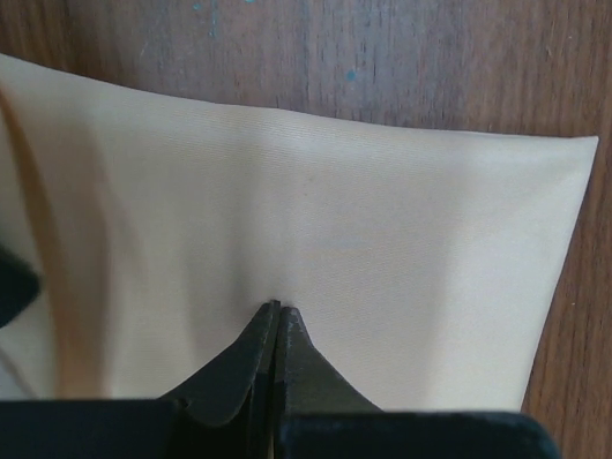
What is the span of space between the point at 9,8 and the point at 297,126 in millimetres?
85

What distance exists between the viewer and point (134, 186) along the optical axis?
0.136 metres

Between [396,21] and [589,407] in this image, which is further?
[589,407]

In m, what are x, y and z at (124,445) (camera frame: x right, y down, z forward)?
(-0.013, 0.015, 0.031)

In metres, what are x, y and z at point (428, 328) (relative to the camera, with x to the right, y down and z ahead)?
(0.043, 0.035, 0.157)

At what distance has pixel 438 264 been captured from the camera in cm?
15.1

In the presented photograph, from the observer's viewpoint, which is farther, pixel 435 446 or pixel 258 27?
pixel 258 27

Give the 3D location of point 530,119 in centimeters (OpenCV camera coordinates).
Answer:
(7.2, -3.5, 14.5)

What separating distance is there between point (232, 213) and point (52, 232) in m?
0.055

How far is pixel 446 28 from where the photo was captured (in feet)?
0.444

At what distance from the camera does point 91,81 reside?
0.423 feet

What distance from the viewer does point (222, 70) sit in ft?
0.435

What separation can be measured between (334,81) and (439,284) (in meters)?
0.075

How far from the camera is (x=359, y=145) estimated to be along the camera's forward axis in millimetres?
139

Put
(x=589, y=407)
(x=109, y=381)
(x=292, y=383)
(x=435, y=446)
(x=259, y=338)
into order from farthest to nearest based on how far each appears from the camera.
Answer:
(x=589, y=407) → (x=109, y=381) → (x=259, y=338) → (x=292, y=383) → (x=435, y=446)

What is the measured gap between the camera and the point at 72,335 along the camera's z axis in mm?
144

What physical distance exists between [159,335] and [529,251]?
0.128 metres

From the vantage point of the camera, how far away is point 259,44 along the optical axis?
0.432 ft

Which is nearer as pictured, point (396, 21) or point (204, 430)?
point (204, 430)

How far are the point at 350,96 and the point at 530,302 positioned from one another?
96 millimetres

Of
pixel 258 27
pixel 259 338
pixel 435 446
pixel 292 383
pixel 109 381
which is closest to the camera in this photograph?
pixel 435 446

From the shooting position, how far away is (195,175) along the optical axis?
137 mm

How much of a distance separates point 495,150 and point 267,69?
0.248 feet
